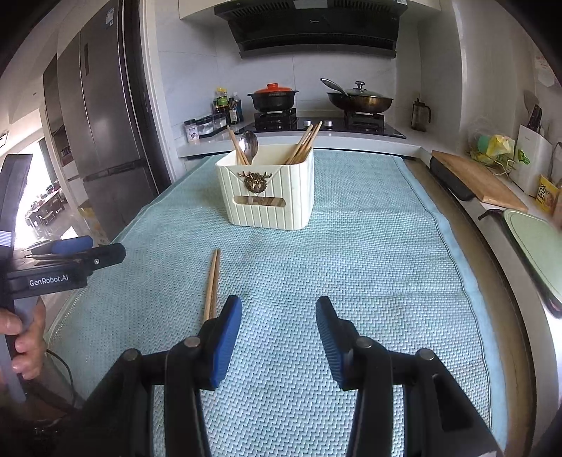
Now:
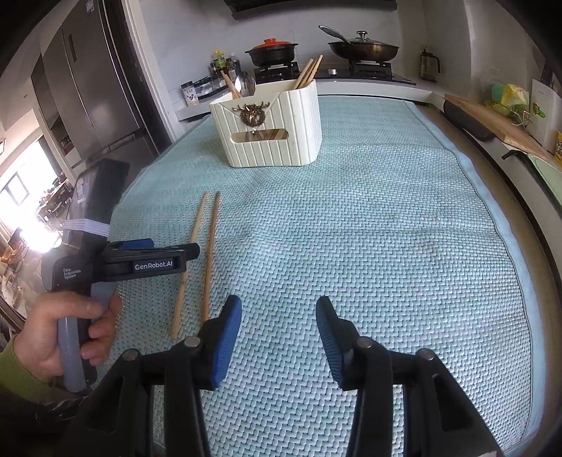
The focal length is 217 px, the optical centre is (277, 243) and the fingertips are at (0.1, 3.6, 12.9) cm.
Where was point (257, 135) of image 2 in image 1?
[257, 200]
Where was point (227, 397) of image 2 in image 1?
[225, 415]
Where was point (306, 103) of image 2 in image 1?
[304, 176]
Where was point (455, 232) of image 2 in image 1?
[423, 296]
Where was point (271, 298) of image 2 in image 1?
[266, 350]
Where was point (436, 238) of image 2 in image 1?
[405, 303]
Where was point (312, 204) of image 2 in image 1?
[302, 271]
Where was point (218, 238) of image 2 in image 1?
[220, 295]
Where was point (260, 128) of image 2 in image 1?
[260, 195]
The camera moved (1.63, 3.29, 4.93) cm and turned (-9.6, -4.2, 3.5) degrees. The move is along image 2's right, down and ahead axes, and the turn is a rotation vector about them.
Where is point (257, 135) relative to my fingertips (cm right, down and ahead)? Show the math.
Match in image 1: (257, 200)
Lens distortion: too large to triangulate
Depth ≈ 30.2 cm
Right of the camera ≈ -3.1 cm
Down from the camera ≈ -16.5 cm
Offset = (right, down, depth) - fingertips = (-3.1, -16.5, 30.2) - (0.1, 3.6, 12.9) = (-3.2, -20.1, 17.3) cm
Between the fingers? no
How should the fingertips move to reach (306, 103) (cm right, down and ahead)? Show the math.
Match in image 1: (304, 176)
Lens distortion: too large to triangulate
Depth ≈ 25.3 cm
Right of the camera ≈ 4.0 cm
Down from the camera ≈ -19.4 cm
Offset = (right, down, depth) - fingertips = (4.0, -19.4, 25.3) - (0.1, 3.6, 12.9) = (3.9, -23.0, 12.4) cm
Between the fingers? no
